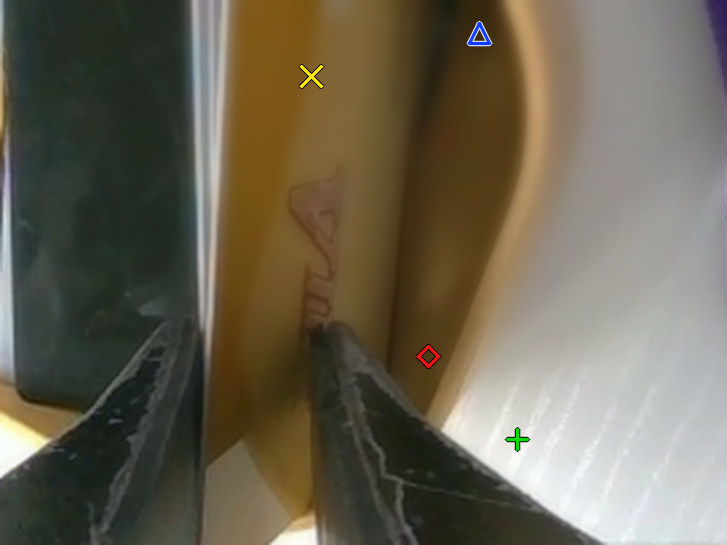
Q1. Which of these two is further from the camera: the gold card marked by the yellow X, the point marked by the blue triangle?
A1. The point marked by the blue triangle

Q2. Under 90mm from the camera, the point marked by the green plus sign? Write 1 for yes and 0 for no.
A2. 0

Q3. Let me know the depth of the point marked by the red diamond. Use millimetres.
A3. 195mm

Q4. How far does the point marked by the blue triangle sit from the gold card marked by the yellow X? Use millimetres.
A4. 48mm

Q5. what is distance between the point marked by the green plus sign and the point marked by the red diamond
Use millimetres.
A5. 21mm

